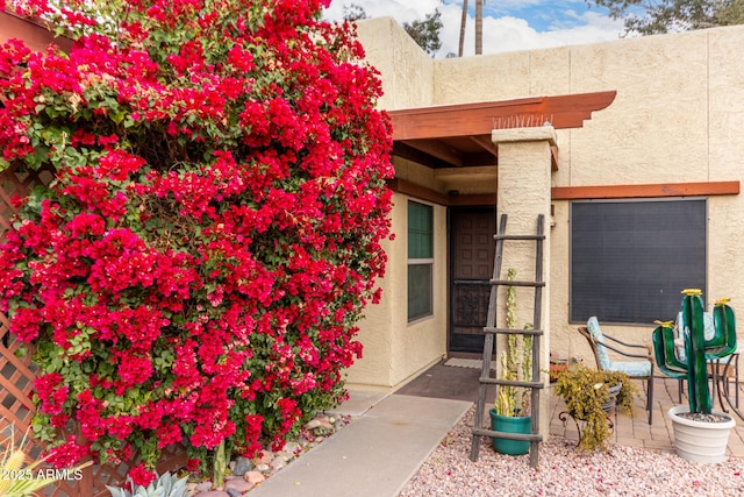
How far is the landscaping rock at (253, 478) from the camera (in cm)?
376.4
